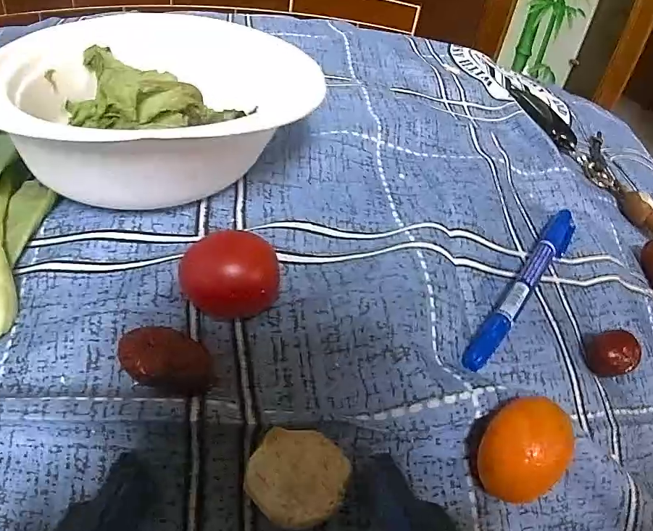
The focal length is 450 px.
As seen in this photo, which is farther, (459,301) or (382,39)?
(382,39)

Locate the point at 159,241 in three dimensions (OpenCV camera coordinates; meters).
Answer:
(-0.064, -0.011, 0.165)

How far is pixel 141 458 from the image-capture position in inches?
4.30

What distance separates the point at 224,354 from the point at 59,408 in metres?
0.056

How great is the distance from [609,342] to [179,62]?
0.792 feet

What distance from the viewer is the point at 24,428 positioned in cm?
10.4

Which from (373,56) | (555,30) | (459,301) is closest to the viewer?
(459,301)

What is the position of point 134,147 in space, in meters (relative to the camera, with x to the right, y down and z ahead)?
(-0.059, -0.040, 0.129)

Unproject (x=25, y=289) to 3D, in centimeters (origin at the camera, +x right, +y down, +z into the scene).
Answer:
(-11.1, 0.5, 13.9)

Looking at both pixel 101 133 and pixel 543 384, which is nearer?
pixel 101 133

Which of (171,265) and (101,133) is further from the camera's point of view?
(171,265)

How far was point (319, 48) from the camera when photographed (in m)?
0.309

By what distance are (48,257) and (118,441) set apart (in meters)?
0.085

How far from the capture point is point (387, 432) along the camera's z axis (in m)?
0.131

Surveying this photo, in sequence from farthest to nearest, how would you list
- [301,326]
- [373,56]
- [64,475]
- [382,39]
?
[382,39] → [373,56] → [301,326] → [64,475]

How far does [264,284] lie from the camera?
0.139 m

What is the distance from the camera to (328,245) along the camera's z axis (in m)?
0.178

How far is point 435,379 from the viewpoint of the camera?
5.58 inches

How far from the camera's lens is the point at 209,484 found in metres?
0.110

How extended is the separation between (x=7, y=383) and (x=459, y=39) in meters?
0.777

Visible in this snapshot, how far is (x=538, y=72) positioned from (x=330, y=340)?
917 millimetres

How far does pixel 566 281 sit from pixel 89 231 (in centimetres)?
21.9

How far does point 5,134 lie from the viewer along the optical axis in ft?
0.569
